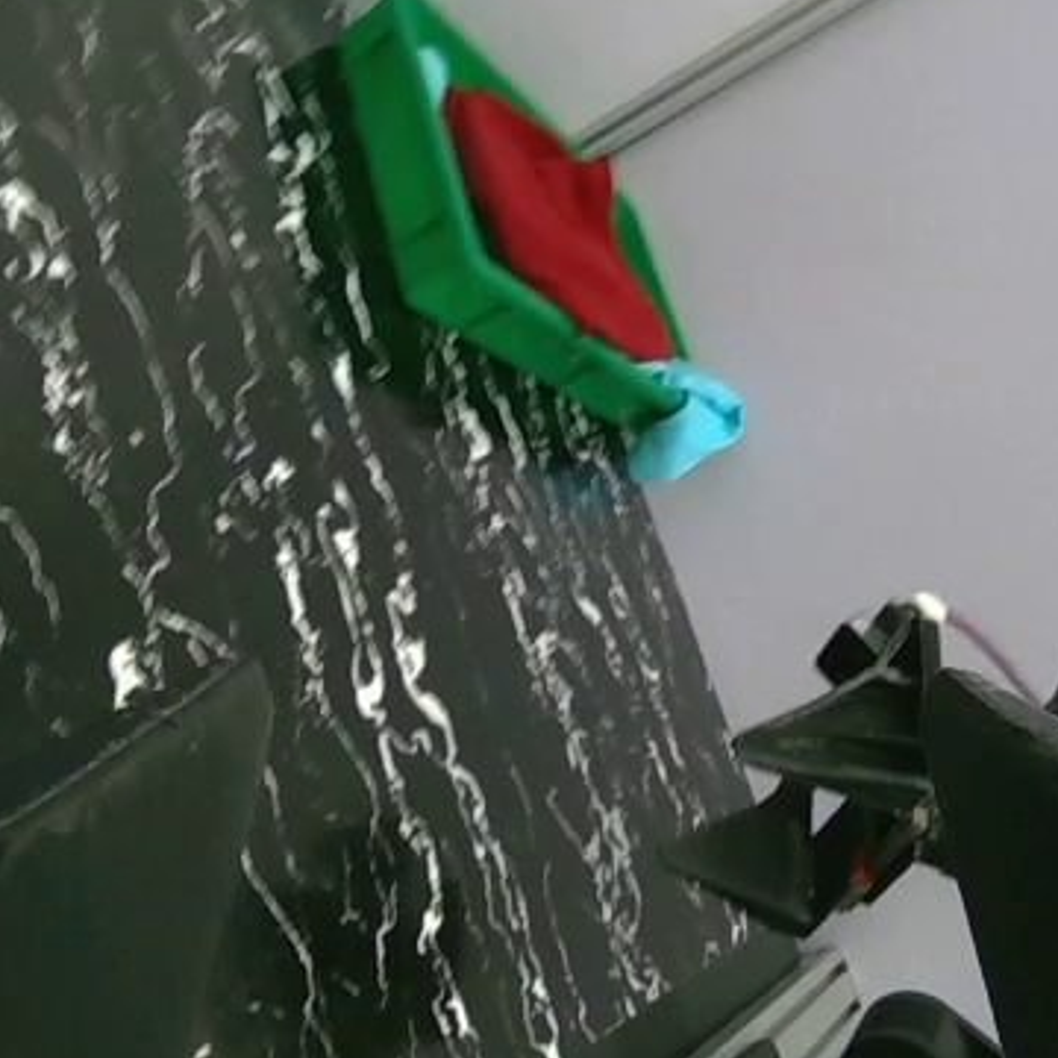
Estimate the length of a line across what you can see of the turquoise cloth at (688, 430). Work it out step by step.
Real size: about 9.1 cm
Edge pixels: (681, 478), (698, 368)
Size in pixels = sqrt((698 - 681)^2 + (478 - 368)^2) = 111 px
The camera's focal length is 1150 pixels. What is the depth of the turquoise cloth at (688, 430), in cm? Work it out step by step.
Depth = focal length * real size / size in pixels = 1150 * 9.1 / 111 = 94.3 cm
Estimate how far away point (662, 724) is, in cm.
79.0
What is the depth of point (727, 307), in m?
1.01
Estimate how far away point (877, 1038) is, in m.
0.56
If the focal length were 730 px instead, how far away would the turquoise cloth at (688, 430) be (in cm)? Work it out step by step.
Depth = focal length * real size / size in pixels = 730 * 9.1 / 111 = 59.8 cm
